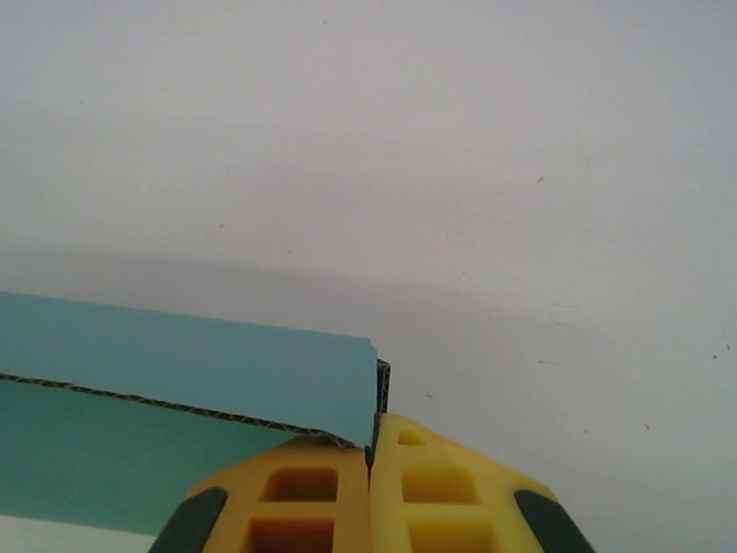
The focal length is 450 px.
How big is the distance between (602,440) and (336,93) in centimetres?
27.1

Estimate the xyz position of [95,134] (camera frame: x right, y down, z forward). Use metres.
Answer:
(-0.189, -0.097, 0.305)

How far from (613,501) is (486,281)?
112mm

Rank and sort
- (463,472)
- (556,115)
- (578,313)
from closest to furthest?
(463,472)
(578,313)
(556,115)

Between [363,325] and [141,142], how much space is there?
203 millimetres

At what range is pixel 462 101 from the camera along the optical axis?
31.5cm

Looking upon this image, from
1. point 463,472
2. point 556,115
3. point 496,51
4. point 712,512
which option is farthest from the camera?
point 496,51

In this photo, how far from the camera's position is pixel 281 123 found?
1.006ft

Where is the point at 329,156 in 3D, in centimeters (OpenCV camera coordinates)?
(-2.6, -7.7, 29.0)

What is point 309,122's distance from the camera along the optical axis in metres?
0.307

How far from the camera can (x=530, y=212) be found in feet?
0.862

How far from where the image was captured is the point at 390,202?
0.268 m

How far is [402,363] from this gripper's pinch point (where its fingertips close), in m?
0.123

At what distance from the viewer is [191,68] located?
0.342 m

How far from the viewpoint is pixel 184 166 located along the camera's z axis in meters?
0.288

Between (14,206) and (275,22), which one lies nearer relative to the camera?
(14,206)

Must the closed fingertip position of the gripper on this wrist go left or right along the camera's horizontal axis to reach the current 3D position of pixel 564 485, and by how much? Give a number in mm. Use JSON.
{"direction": "right", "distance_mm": 80}

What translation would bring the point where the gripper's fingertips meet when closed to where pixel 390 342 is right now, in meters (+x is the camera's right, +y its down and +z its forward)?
(0.009, -0.003, 0.128)

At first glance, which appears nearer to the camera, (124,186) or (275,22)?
(124,186)

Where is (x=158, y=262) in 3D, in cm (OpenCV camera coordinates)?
(-11.8, -0.8, 24.9)

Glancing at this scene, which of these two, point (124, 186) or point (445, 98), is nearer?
point (124, 186)

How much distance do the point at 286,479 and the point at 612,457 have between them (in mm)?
174

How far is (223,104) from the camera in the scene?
319 millimetres

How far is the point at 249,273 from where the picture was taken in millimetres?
244

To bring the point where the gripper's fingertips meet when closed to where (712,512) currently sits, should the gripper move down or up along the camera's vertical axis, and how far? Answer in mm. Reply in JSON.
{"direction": "down", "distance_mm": 60}

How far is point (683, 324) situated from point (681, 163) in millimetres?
118

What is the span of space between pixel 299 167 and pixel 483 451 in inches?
7.65
